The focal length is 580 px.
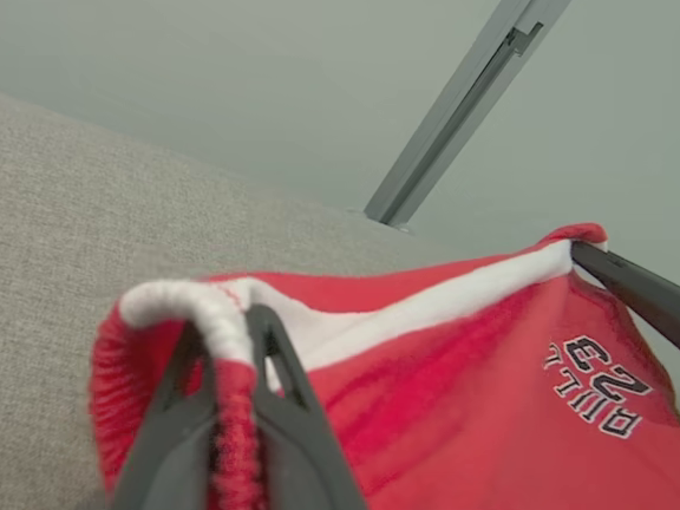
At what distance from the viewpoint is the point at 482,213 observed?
2.436ft

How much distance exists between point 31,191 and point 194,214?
74mm

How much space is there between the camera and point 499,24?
0.592m

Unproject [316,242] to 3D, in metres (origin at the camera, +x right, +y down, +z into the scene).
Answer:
(-0.013, -0.006, 0.306)

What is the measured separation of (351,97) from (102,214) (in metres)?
0.409

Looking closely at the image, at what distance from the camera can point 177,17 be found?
50.3cm

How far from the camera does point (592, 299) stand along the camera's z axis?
0.312 m

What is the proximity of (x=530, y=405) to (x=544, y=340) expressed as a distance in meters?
0.044

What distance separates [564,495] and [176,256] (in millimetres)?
160

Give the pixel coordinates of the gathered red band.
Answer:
(239,490)

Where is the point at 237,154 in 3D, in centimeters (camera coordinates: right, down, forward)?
(-10.7, -10.6, 60.3)

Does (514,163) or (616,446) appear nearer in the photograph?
(616,446)

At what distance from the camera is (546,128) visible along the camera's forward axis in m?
0.683

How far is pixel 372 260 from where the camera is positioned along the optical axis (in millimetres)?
320

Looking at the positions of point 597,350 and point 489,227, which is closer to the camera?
point 597,350

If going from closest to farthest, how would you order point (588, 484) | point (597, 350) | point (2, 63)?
point (588, 484), point (597, 350), point (2, 63)

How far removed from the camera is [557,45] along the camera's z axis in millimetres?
623

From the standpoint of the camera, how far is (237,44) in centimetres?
53.3
